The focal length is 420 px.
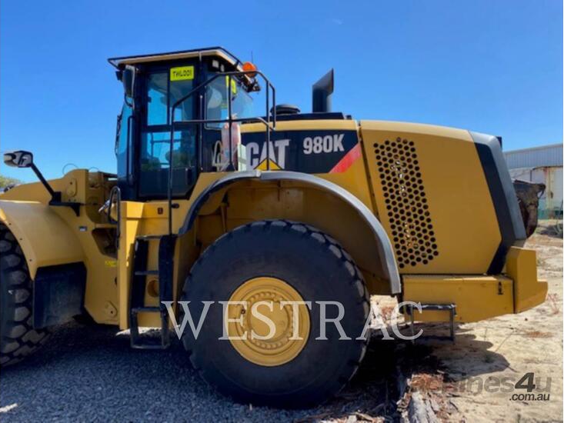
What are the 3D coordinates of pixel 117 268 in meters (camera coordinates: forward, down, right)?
(4.05, 0.55, -1.59)

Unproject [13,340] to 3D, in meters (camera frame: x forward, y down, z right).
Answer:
(3.87, 1.19, -2.48)

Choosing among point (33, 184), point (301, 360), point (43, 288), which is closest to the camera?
point (301, 360)

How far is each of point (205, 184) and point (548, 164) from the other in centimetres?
3619

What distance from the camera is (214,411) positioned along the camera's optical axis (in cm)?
316

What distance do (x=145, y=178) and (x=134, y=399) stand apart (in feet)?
6.66

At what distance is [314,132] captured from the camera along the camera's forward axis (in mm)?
3744

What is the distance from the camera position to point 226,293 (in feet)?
10.7

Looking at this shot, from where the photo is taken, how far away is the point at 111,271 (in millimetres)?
4096

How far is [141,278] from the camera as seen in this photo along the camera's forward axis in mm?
3636

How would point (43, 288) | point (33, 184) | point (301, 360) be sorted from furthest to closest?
point (33, 184) → point (43, 288) → point (301, 360)

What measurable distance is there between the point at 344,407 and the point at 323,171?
190 centimetres

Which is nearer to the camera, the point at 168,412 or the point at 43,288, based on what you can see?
the point at 168,412

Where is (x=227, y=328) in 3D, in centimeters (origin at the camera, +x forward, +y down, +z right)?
(324, 90, -42)

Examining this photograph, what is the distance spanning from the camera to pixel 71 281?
157 inches

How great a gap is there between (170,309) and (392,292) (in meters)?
1.78

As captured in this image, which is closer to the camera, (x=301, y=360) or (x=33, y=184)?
(x=301, y=360)

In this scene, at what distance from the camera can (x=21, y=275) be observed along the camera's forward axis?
12.7ft

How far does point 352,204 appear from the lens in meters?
3.22

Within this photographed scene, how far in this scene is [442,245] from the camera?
355 cm

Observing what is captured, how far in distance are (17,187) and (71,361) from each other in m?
2.10

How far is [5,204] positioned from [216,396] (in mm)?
2728

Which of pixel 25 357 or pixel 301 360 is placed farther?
pixel 25 357
